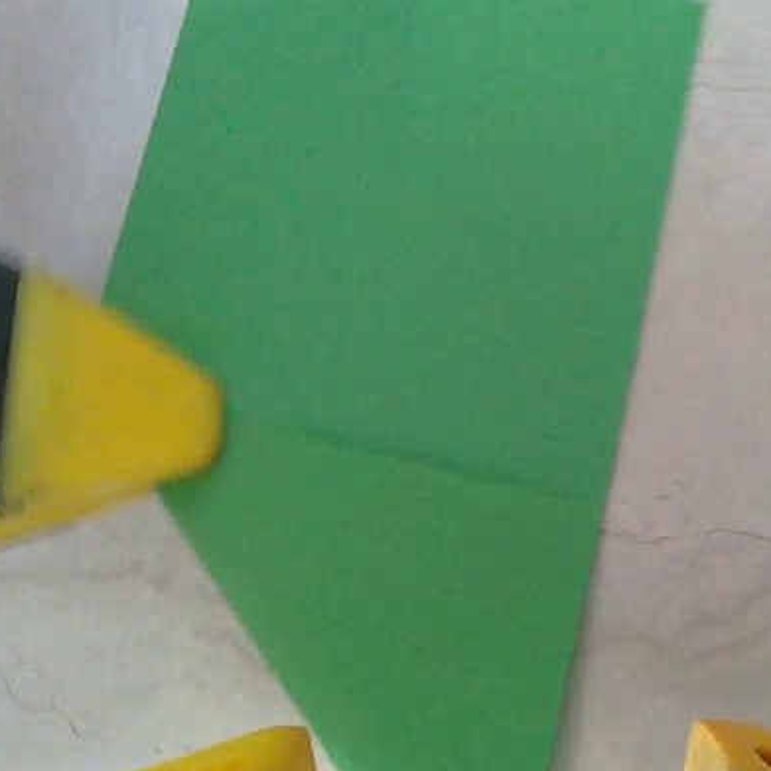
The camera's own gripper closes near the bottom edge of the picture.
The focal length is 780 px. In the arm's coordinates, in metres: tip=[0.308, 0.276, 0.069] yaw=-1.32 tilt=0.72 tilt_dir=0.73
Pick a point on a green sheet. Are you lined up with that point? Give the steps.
Green sheet: at (391, 227)
Going straight down, the gripper lands at: (613, 709)
Gap right in the image: about -0.044 m
Gap up in the image: about 0.102 m
Image right, in the arm's axes = (cos(yaw), sin(yaw)) = (cos(-1.32), sin(-1.32)) = (0.248, -0.969)
Image up, in the arm's axes = (-sin(yaw), cos(yaw)) = (0.969, 0.248)
Move = gap right * image right + gap up * image up = -0.044 * (0.248, -0.969) + 0.102 * (0.969, 0.248) = (0.088, 0.068) m
Target = tip + move = (0.308, 0.276) + (0.088, 0.068) = (0.396, 0.344) m
Length of the move = sqrt(0.088^2 + 0.068^2) = 0.111 m
Lined up (within 0.02 m)? 0.111 >= 0.02, so no
